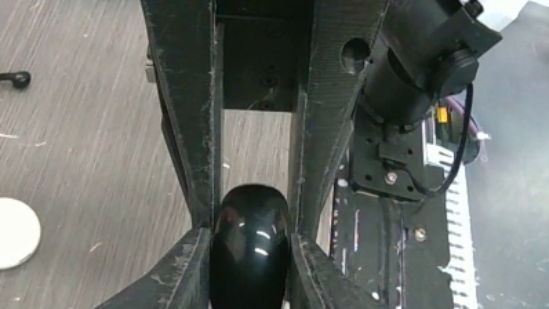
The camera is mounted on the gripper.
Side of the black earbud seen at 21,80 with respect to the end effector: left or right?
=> left
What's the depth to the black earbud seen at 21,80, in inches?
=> 16.8 inches
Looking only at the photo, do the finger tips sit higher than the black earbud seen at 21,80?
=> no
